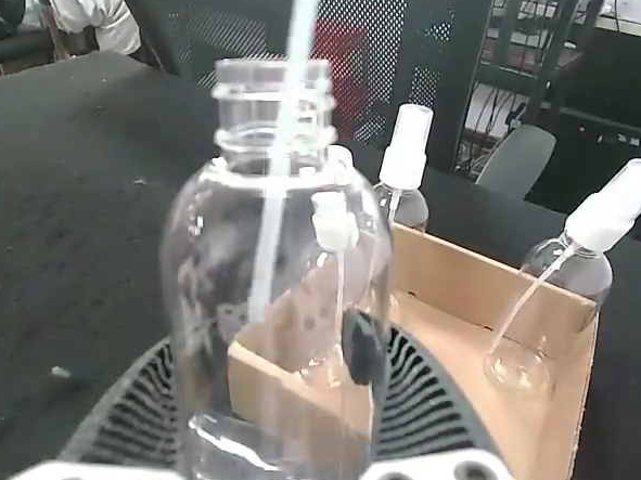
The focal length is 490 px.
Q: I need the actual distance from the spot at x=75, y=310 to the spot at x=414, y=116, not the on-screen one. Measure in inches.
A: ~9.3 inches
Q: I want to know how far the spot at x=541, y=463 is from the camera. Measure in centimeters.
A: It's about 23.7 centimeters away.
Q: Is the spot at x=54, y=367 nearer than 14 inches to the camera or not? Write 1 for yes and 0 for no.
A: 1
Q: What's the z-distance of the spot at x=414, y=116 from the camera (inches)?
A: Estimated at 10.0 inches.
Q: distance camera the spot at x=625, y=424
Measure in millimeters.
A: It's 269 millimeters away.
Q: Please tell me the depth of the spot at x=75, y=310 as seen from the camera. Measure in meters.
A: About 0.308 meters.
